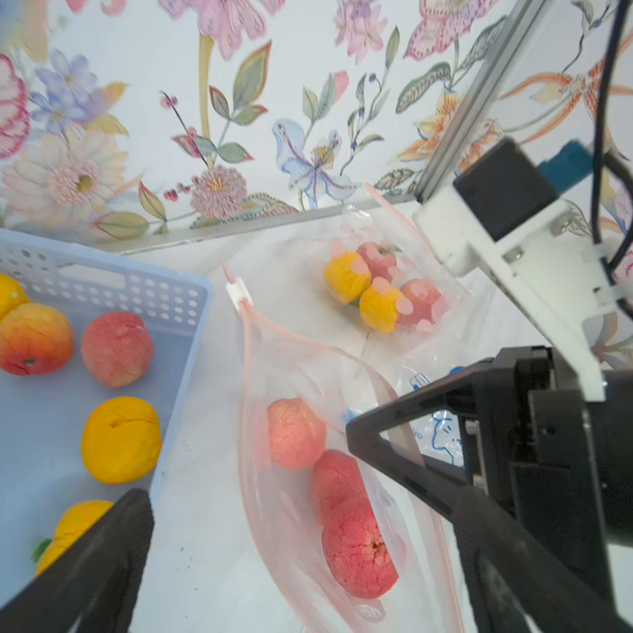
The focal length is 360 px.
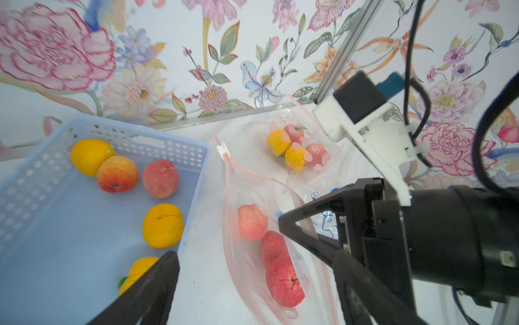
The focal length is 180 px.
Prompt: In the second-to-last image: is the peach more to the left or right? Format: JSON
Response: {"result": "left"}

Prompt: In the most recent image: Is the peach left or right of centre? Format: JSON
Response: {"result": "left"}

